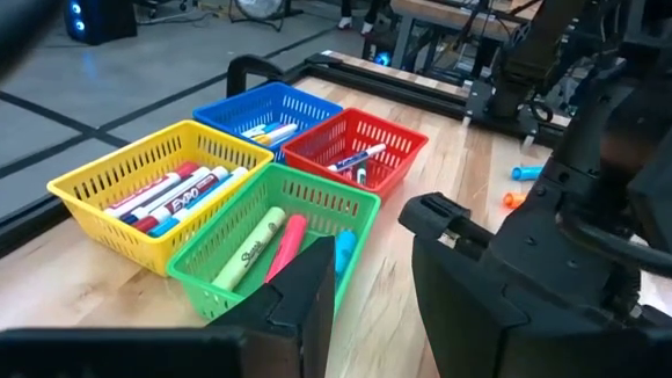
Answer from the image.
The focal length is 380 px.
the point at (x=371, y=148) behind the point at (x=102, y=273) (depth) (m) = 0.17
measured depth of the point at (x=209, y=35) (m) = 3.76
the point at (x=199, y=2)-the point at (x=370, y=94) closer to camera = point at (x=370, y=94)
